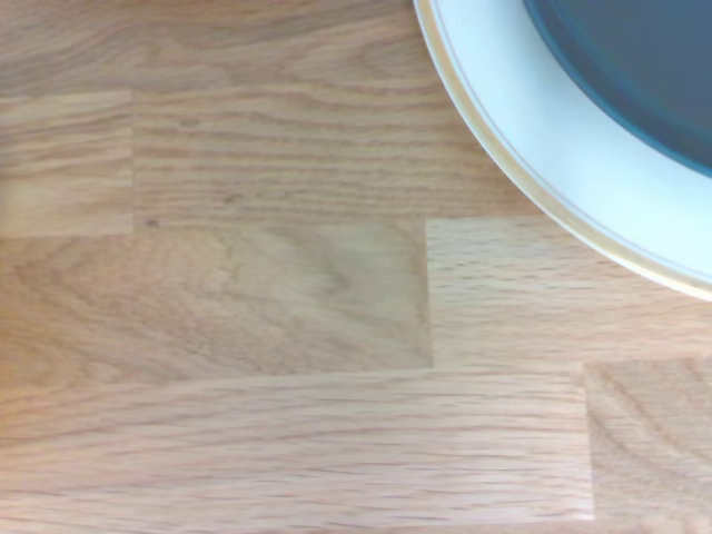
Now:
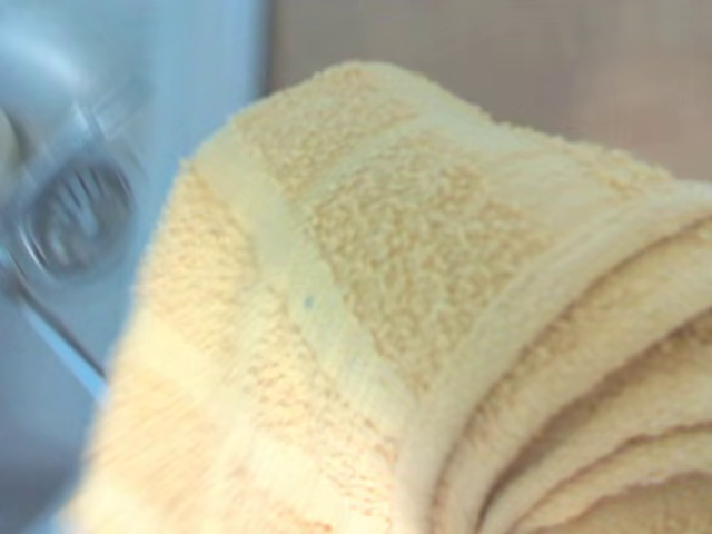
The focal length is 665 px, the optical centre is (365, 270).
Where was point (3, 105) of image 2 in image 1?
out of view
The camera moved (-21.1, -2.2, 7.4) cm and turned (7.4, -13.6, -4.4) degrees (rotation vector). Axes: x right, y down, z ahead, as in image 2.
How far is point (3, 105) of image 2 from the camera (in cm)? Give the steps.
Same point in image 1: out of view, so can't triangulate
Estimated depth: about 26.6 cm
